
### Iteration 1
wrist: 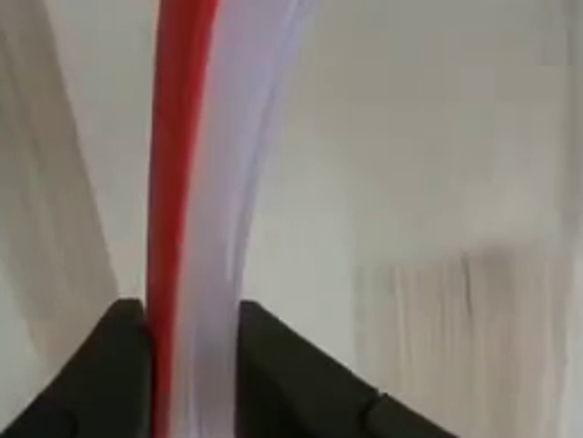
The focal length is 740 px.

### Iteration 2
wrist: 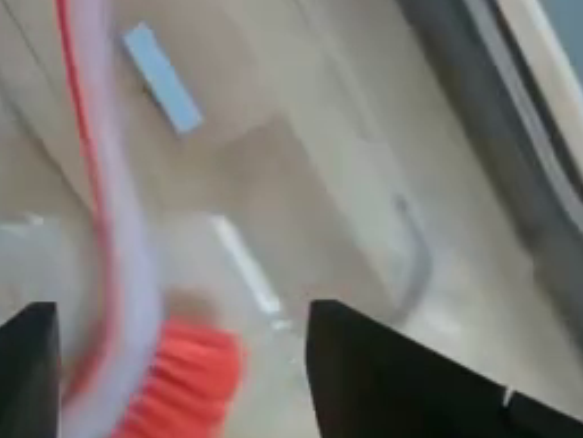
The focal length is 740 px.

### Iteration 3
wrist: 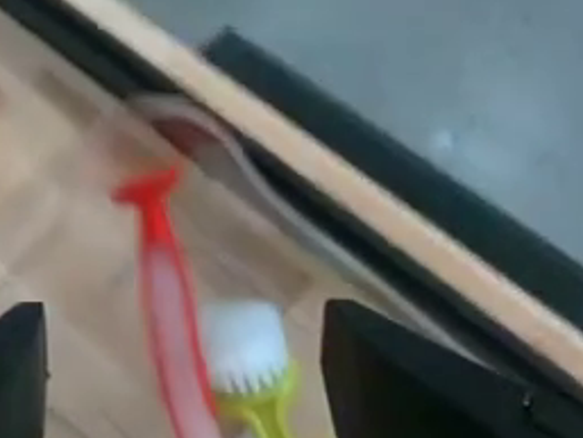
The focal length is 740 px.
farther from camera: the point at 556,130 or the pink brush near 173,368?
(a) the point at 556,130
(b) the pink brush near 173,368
a
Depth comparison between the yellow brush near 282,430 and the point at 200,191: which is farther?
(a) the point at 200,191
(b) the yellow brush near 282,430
a
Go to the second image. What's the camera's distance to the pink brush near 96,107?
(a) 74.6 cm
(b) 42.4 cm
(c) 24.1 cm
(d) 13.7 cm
c
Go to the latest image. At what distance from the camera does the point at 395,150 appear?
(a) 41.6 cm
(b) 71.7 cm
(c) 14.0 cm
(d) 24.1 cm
b
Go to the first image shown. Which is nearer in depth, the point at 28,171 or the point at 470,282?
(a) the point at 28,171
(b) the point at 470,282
a
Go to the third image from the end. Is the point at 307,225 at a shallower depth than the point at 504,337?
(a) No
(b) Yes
b
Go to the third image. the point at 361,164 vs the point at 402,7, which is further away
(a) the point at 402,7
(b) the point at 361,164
a
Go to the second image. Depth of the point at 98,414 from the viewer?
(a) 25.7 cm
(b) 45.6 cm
a
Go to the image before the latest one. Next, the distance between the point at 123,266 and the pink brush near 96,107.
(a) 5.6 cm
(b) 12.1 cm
a
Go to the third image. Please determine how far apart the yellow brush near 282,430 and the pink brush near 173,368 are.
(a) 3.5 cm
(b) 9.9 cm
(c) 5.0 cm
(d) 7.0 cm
c
